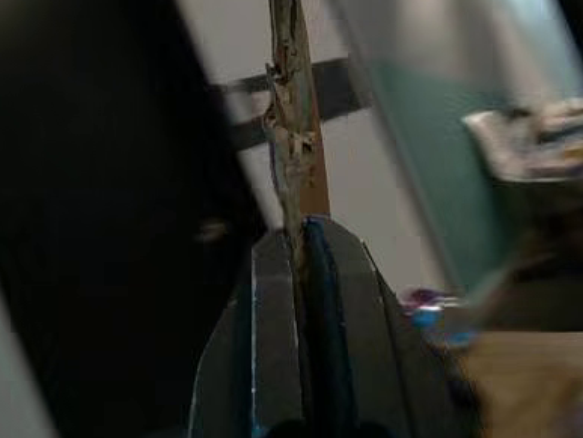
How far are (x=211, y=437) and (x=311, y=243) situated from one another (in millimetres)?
35

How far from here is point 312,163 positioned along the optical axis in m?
0.11

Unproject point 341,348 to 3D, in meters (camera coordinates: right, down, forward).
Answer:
(0.006, 0.015, 0.076)

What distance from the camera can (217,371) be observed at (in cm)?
7.7

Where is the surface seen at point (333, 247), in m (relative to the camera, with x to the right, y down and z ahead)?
(0.006, 0.004, 0.092)

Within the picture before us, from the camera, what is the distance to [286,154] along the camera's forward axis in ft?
0.36

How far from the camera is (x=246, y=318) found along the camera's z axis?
81mm

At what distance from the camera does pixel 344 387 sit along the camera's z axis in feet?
0.24

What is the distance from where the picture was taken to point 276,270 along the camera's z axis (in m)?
0.09

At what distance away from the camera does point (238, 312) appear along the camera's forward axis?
0.08m

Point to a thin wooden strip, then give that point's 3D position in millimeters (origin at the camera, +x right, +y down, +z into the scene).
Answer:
(293, 88), at (0, -25, 114)

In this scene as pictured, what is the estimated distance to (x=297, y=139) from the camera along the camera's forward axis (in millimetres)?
110
